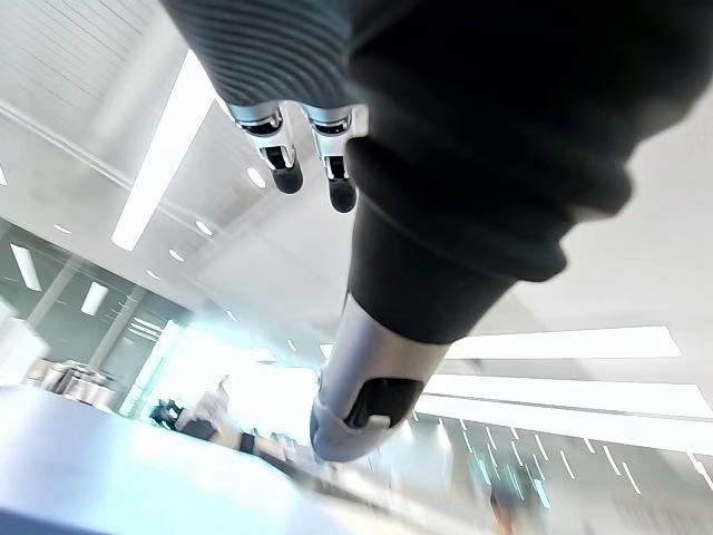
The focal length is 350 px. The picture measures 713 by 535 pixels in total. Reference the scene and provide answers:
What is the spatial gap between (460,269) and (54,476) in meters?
0.20

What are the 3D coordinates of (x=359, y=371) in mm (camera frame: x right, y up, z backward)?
(-1, -20, -81)

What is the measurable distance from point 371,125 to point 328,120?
0.08 metres

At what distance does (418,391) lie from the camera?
0.09m

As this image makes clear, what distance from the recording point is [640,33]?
40 mm

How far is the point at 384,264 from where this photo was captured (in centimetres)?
6.8

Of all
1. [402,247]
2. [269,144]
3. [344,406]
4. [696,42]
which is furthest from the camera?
[269,144]

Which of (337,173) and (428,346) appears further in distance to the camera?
(337,173)

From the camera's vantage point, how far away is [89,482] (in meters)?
0.16

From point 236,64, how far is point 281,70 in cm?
1.0

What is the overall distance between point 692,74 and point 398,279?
0.05 metres

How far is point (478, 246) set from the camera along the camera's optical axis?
5.6 cm

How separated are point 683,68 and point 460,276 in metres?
0.04

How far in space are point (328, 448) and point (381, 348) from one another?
4.1cm

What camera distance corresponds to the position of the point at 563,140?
0.05 metres

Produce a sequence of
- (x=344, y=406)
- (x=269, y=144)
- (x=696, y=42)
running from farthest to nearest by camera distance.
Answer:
(x=269, y=144) → (x=344, y=406) → (x=696, y=42)

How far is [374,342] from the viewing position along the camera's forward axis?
0.08 metres

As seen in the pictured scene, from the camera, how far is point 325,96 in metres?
0.10

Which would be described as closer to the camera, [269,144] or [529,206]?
[529,206]

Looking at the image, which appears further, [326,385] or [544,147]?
[326,385]

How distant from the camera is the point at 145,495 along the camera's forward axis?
17.7 centimetres

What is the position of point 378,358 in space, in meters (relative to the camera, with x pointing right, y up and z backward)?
(0.003, -0.016, -0.079)

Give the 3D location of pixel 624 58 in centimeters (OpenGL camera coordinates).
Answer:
(3.1, 2.7, -4.2)
